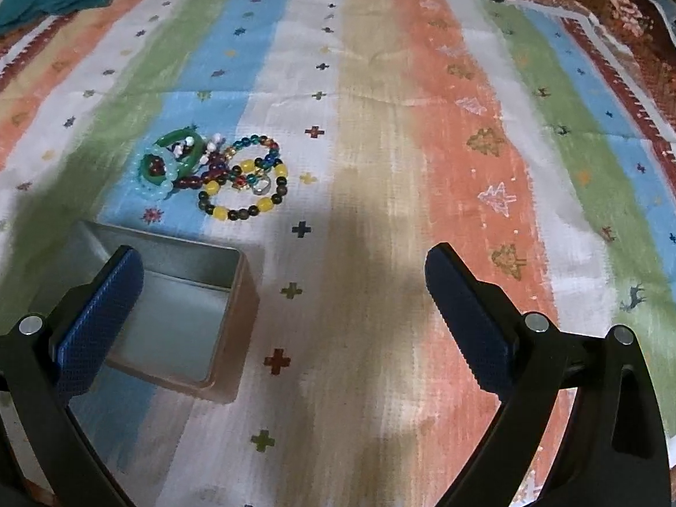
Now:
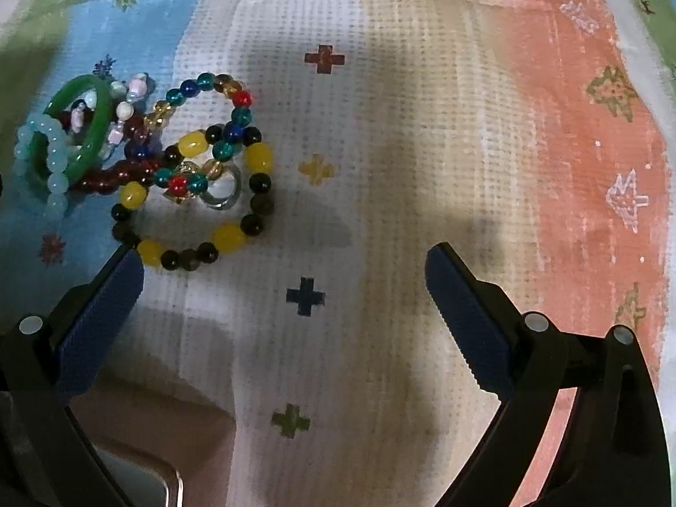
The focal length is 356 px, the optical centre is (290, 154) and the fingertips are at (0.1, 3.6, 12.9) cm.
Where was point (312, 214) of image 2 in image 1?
[305, 195]
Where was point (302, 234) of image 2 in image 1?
[300, 203]
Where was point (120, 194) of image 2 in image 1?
[204, 187]
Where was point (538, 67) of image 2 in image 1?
[431, 133]
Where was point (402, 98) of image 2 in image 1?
[351, 149]
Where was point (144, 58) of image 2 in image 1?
[218, 126]
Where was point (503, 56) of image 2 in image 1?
[408, 128]
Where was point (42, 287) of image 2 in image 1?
[145, 234]
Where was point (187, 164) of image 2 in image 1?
[245, 173]
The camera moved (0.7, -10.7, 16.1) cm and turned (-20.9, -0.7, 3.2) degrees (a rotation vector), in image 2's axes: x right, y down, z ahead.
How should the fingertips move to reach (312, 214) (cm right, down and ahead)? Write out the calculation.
Match in image 1: (305, 195)
Lens distortion: small
With the camera's turn undone = (305, 195) rotated by (20.9, 0.7, -3.2) degrees = (308, 62)
Shift in y = 62 − 214 = -152 px
Pixels from centre = 62 − 154 = -92 px
Depth = (focal length × move down − pixels from centre × move ahead) / shift = (356 × (-10.7) − (-92) × 16.1) / (-152) = (-3809.2 − (-1481.2)) / (-152) = -2328 / (-152) = 15.3 cm
Right of the camera = (x − centre x) × depth / focal length = (312 − 290) × 15.3 / 356 = 0.9 cm
Down from the camera = (y − centre y) × depth / focal length = (214 − 154) × 15.3 / 356 = 2.6 cm
From the fingertips = (right, down, depth) − fingertips = (0.9, 2.6, 15.3) − (0.1, 3.6, 12.9) = (0.8, -1.0, 2.4) cm
Would closing now pinch that exact spot? no
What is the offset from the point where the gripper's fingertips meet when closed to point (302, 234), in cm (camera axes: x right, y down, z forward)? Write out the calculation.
Match in image 1: (300, 203)
Lens distortion: small
With the camera's turn undone = (300, 203) rotated by (20.9, 0.7, -3.2) degrees = (304, 71)
Shift in y = 71 − 234 = -163 px
Pixels from centre = 71 − 154 = -83 px
Depth = (focal length × move down − pixels from centre × move ahead) / shift = (356 × (-10.7) − (-83) × 16.1) / (-163) = (-3809.2 − (-1336.3)) / (-163) = -2472.9 / (-163) = 15.2 cm
Right of the camera = (x − centre x) × depth / focal length = (302 − 290) × 15.2 / 356 = 0.5 cm
Down from the camera = (y − centre y) × depth / focal length = (234 − 154) × 15.2 / 356 = 3.4 cm
From the fingertips = (right, down, depth) − fingertips = (0.5, 3.4, 15.2) − (0.1, 3.6, 12.9) = (0.4, -0.2, 2.3) cm
Would closing now pinch that exact spot? no
